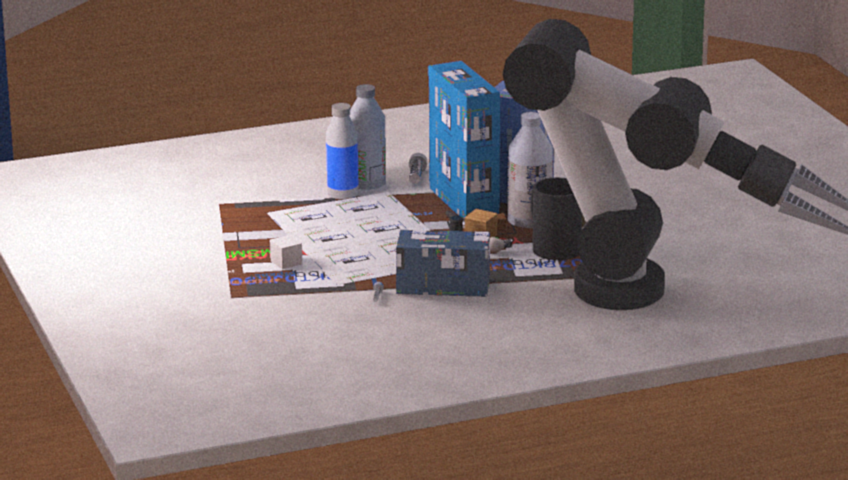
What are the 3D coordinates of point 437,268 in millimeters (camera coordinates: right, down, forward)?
(20, 42, 3995)

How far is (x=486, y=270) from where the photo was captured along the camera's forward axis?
13.090ft

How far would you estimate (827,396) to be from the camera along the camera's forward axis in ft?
17.558

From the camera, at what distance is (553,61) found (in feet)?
12.615

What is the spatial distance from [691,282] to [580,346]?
0.919 ft

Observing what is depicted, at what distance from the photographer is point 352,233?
422.3 cm

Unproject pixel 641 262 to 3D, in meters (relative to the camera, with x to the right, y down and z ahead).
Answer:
(0.318, 0.033, 3.928)

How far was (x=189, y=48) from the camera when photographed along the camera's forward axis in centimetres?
721.8

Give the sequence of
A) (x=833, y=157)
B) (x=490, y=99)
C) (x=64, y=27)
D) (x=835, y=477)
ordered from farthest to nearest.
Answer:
(x=64, y=27)
(x=835, y=477)
(x=833, y=157)
(x=490, y=99)

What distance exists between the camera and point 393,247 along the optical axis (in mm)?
4174

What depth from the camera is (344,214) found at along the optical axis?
14.081ft

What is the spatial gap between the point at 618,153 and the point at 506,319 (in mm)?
673

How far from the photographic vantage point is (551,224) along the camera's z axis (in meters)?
4.104

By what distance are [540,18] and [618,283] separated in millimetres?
3523

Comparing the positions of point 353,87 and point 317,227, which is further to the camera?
point 353,87

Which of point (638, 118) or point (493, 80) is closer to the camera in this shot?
point (638, 118)

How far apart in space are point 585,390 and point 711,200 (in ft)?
2.237
